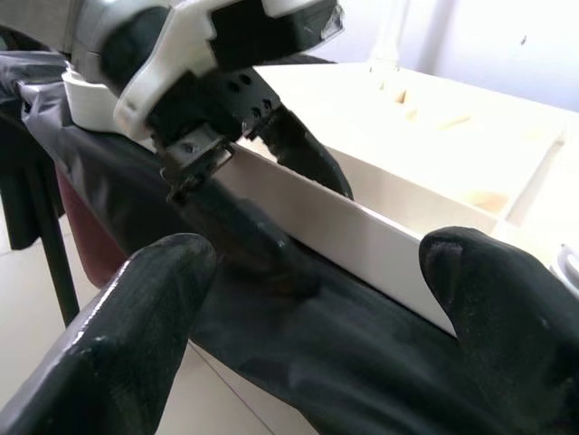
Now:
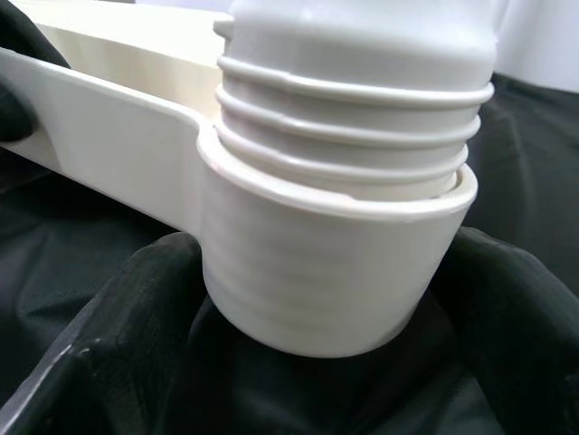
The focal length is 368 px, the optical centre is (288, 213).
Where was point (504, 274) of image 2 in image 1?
on the gripper
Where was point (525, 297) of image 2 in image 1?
on the gripper
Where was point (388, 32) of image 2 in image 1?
out of view
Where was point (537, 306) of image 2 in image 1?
on the gripper
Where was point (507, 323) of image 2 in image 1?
on the gripper
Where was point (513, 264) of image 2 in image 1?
on the gripper
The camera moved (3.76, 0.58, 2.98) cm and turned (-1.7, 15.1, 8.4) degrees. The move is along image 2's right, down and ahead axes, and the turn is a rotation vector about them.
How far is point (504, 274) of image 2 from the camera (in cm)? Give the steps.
Match in image 1: it moves with the camera, so can't triangulate
Estimated depth ≈ 6.8 cm
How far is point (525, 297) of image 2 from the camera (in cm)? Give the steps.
Match in image 1: it moves with the camera, so can't triangulate
Estimated depth ≈ 6.3 cm
